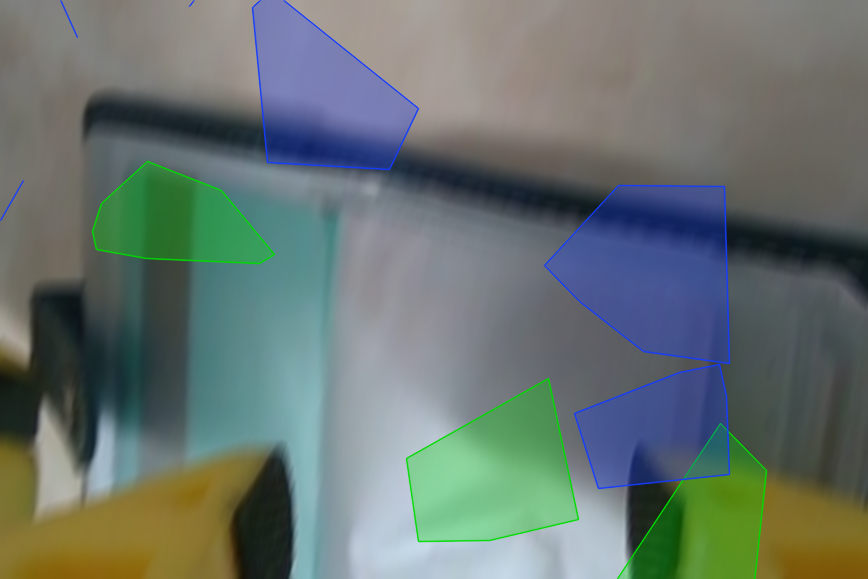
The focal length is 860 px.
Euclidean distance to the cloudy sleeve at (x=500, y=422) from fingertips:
1.5 cm.
